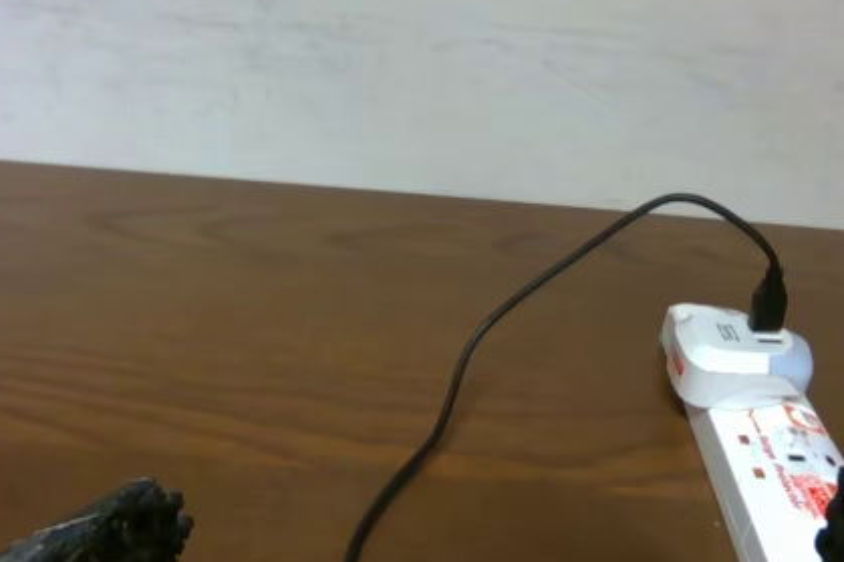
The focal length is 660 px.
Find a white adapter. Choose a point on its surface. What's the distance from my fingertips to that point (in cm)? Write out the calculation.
Where the fingertips would meet: at (484, 539), depth: about 9.5 cm
White adapter: at (740, 371), depth: about 32.4 cm
Forward = object depth - fingertip depth = 32.4 - 9.5 = 22.9 cm
Right of the fingertips: about 12.7 cm
Down from the fingertips: about 0.1 cm
Straight-line distance = sqrt(forward^2 + right^2 + down^2) = sqrt(22.9^2 + 12.7^2 + 0.1^2) = 26.2 cm
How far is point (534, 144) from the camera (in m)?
0.589
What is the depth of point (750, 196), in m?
0.607
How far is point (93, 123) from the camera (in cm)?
59.3
